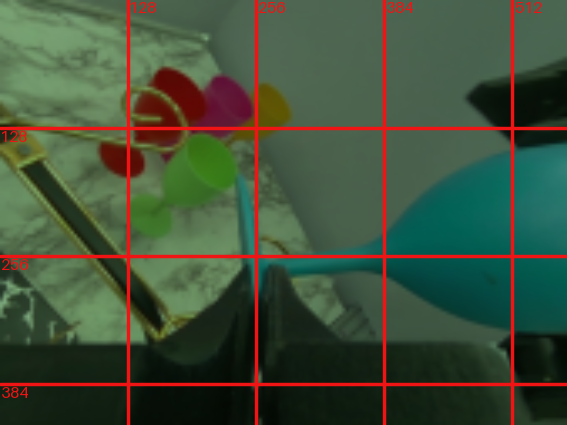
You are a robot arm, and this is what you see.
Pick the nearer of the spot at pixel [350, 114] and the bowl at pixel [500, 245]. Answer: bowl at pixel [500, 245]
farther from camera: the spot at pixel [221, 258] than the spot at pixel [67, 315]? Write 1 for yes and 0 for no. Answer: 1
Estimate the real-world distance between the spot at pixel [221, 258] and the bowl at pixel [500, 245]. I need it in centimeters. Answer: 56.8
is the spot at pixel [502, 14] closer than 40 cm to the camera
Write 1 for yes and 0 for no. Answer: 0
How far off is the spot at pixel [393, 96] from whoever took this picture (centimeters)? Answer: 75.9
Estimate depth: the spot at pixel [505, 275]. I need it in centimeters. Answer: 14.0
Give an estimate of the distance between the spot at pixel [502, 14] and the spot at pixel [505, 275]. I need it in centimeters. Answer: 66.0
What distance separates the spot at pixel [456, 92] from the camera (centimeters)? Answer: 69.5
